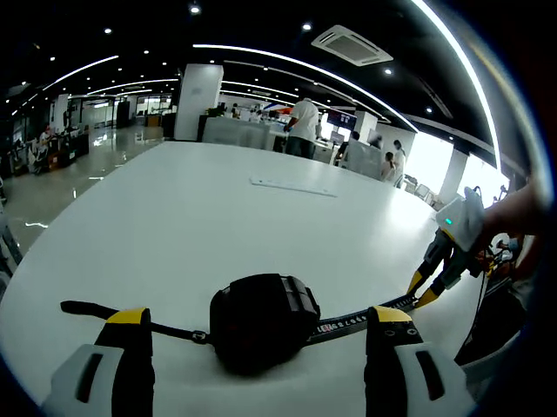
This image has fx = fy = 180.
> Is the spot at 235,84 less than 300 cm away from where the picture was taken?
No.
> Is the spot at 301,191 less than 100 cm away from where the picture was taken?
Yes.
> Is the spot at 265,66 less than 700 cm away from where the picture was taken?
Yes.
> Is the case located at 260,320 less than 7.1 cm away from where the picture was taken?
No.
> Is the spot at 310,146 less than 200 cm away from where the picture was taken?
No.
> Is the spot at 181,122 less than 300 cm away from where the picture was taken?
No.
